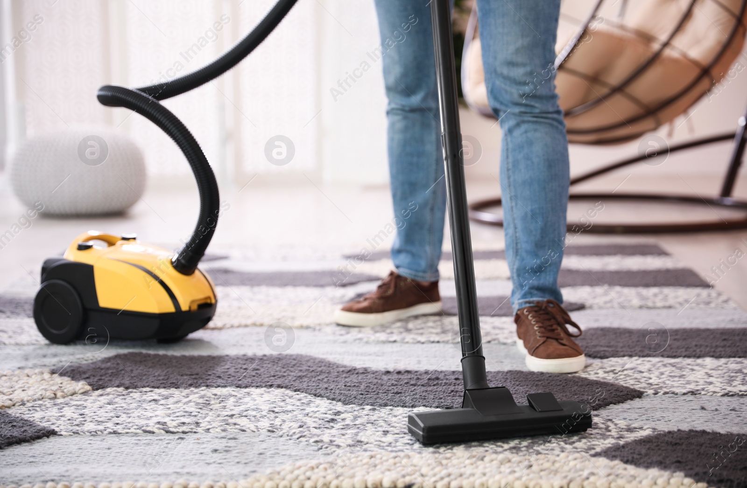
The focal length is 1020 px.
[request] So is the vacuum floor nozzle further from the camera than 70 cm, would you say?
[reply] yes
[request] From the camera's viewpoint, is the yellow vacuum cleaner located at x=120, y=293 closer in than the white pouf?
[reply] yes
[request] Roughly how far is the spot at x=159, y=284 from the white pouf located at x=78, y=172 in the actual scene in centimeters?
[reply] 169 cm
